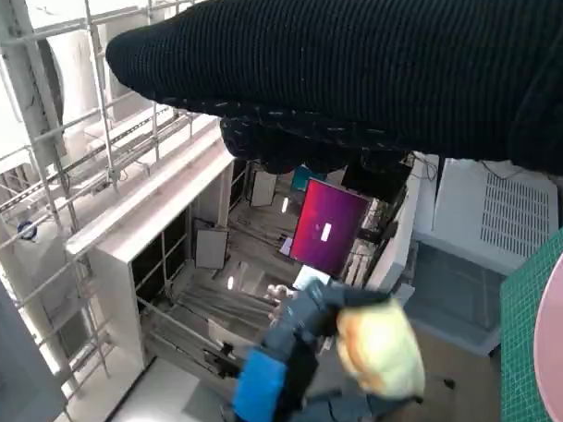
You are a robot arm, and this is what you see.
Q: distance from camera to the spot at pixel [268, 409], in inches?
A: 9.0
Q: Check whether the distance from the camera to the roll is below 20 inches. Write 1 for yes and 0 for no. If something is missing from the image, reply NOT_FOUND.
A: 1
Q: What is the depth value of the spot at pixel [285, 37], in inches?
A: 3.3
